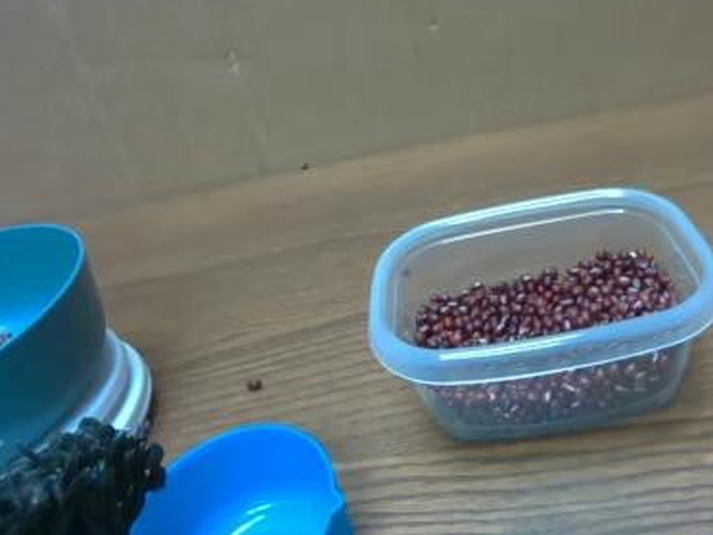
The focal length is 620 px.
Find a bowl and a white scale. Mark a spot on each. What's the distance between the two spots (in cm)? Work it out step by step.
Bowl: at (554, 384), depth ≈ 26.6 cm
White scale: at (115, 403), depth ≈ 33.6 cm
Offset in the image plane ≈ 22.8 cm
Depth offset = 33.6 − 26.6 = 7.0 cm
Distance = √(offset in the image plane² + depth offset²) = √(22.8² + 7.0²) = 23.9 cm
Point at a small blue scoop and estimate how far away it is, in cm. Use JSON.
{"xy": [244, 516], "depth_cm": 28.6}
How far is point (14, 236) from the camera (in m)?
0.37
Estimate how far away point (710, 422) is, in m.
0.29
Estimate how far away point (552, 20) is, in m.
0.57
